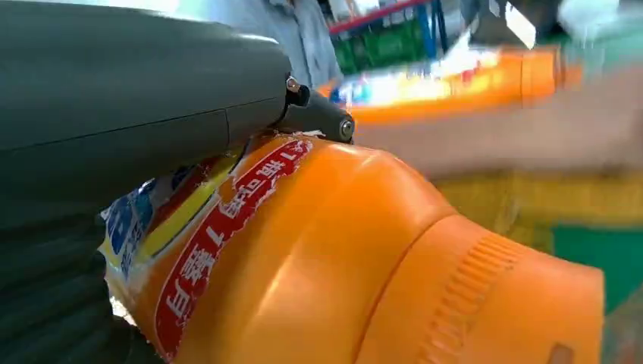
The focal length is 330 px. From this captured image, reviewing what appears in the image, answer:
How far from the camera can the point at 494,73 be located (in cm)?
25.5

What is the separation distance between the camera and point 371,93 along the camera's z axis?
321 millimetres

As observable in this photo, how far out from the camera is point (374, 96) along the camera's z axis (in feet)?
1.034

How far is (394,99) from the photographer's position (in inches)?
11.65

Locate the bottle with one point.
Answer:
(318, 258)

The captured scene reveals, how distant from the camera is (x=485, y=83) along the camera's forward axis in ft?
0.835
